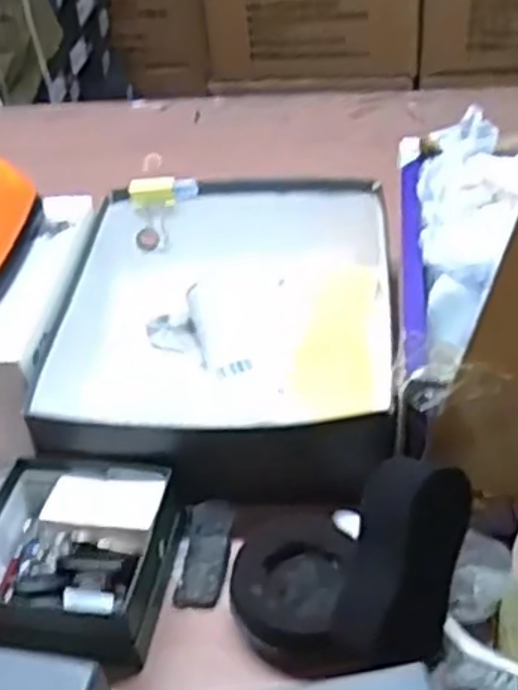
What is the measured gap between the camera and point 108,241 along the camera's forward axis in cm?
83.3

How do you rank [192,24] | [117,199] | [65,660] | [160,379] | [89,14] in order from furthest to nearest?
[192,24] → [89,14] → [117,199] → [160,379] → [65,660]

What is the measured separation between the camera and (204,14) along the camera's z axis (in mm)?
2060

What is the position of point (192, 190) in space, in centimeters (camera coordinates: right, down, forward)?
(-6.2, -14.3, 81.6)

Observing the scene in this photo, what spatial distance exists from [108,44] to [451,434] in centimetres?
182.8

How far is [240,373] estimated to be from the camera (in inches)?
28.30

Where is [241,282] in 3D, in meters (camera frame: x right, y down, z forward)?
(-0.016, -0.059, 0.822)

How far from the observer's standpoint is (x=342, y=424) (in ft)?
2.07

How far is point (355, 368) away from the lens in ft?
2.32

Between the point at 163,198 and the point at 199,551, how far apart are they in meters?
0.36

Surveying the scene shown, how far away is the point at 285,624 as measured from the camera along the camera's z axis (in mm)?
510

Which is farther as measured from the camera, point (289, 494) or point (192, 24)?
point (192, 24)

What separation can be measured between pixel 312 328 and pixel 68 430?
0.25 m

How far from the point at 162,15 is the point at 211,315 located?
150.6 cm

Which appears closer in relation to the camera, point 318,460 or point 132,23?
point 318,460

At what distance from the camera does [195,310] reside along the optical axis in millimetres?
793

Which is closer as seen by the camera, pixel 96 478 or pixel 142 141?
pixel 96 478

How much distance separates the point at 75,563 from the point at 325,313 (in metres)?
0.33

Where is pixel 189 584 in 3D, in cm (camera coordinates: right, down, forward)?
(-4.7, 16.2, 57.5)

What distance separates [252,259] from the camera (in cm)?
84.3

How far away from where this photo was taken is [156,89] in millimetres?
2197

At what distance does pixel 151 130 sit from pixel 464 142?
1.699ft

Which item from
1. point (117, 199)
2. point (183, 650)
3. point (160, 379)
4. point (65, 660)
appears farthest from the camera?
point (117, 199)
